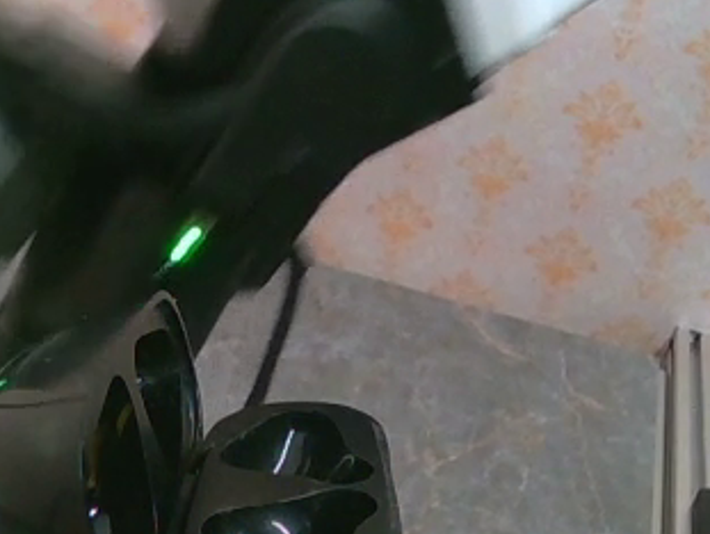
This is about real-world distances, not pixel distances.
Measured point to point, point (631,384) and point (343,149) are 521 mm apart.
The distance from the camera to point (448,503) is 530 mm.
Comparing how far point (631,384) and point (343,149) are from the camera, the nearer is point (343,149).
